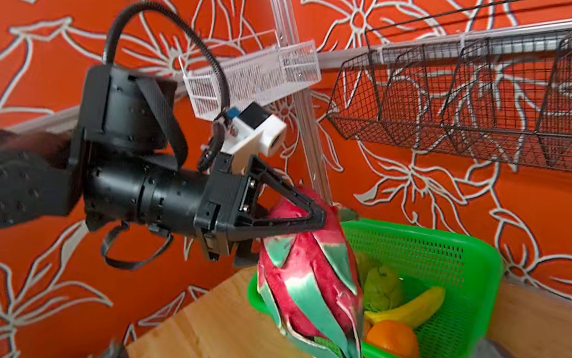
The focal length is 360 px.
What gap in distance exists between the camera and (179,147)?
12.32 inches

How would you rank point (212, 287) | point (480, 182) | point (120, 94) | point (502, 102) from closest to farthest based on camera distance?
1. point (120, 94)
2. point (502, 102)
3. point (480, 182)
4. point (212, 287)

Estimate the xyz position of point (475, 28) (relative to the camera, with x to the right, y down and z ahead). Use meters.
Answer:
(0.289, -0.216, 0.515)

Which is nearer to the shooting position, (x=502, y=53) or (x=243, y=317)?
(x=502, y=53)

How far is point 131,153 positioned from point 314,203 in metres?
0.163

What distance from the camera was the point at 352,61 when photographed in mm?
724

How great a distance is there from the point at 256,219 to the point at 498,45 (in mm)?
429

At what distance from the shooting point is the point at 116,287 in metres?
0.751

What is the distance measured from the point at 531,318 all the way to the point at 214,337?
0.537 m

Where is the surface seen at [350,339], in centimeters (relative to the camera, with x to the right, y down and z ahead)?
(5.1, 11.7, 28.5)

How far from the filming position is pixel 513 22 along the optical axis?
471mm

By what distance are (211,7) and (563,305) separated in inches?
32.62

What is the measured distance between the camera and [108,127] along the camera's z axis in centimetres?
29.8

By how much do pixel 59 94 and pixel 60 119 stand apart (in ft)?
0.144

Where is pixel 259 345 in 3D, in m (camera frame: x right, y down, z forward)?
(-0.046, 0.271, 0.642)

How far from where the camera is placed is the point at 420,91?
0.627 m

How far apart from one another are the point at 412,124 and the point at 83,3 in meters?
0.632

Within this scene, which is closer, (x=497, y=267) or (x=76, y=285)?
(x=497, y=267)

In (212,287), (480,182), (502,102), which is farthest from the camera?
(212,287)

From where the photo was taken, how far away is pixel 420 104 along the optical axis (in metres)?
0.640

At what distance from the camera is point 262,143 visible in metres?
0.357

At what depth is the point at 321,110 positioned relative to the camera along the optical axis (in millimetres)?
894

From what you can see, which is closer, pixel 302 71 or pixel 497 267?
pixel 497 267
